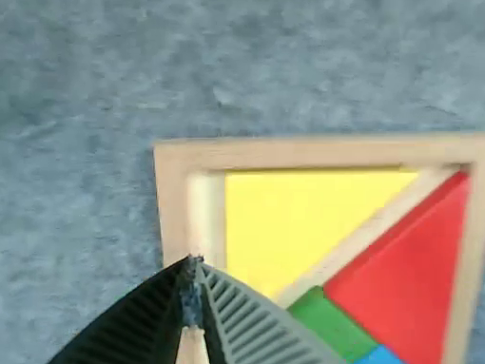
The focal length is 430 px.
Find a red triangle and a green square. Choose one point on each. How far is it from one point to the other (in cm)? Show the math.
Red triangle: at (395, 288), depth ~ 17.0 cm
Green square: at (313, 309), depth ~ 17.4 cm
Difference across the image ~ 3.3 cm
Depth difference = 17.4 - 17.0 = 0.4 cm
Distance = sqrt(difference across the image**2 + depth difference**2) = sqrt(3.3**2 + 0.4**2) = 3.3 cm
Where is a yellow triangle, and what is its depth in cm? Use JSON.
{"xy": [287, 217], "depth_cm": 16.3}
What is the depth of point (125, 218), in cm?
17.1
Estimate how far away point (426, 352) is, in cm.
18.0
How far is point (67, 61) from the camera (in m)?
0.15
